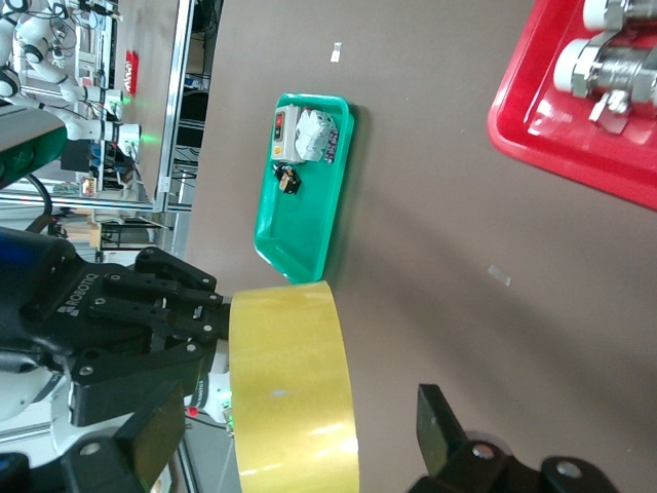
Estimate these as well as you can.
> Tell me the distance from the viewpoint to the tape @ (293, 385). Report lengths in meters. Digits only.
0.153
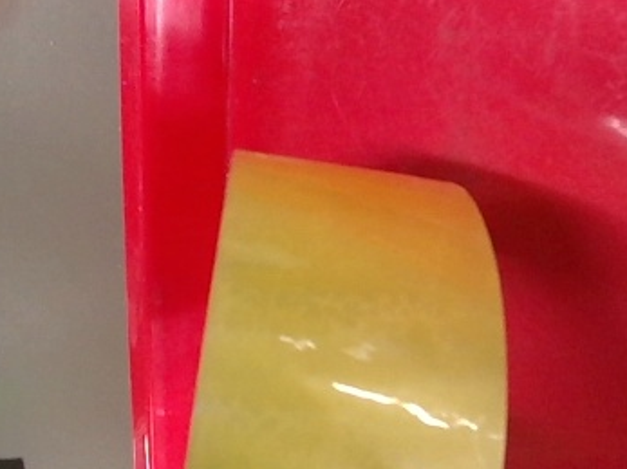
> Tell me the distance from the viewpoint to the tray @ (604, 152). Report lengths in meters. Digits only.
0.157
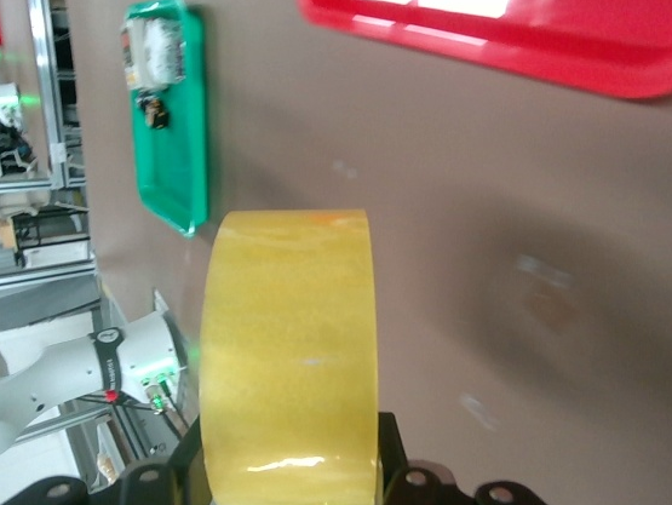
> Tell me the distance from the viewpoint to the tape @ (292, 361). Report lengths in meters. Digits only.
0.123
